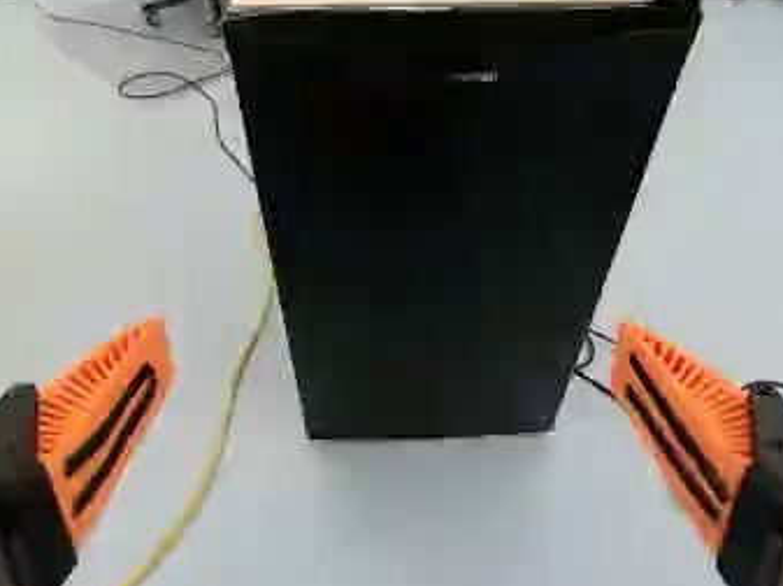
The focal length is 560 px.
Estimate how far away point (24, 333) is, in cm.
121.2
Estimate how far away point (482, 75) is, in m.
0.561
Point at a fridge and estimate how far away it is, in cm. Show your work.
Pixel: (463, 217)
Opposite edges: (253, 182), (650, 161)
Span in pixels = sqrt((650 - 253)**2 + (182 - 161)**2) = 398 px
True span ~ 45.6 cm
Distance from the camera = focal length * true span / span in pixels = 560 * 45.6 / 398 = 64.2 cm
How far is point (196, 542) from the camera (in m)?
0.890
